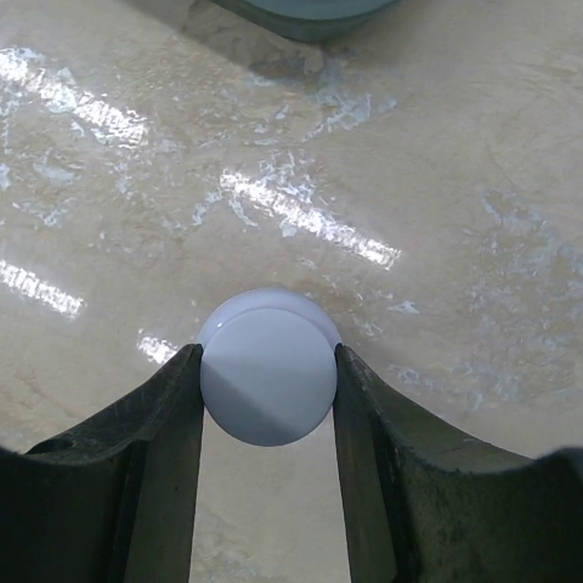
Q: Does the small white bottle @ (267, 379) measure less than 1.6 cm from side to side? Return a boolean.
A: False
Q: So how far away from us is the small white bottle @ (267, 379) in this picture, in cm? Just the number.
A: 13.3
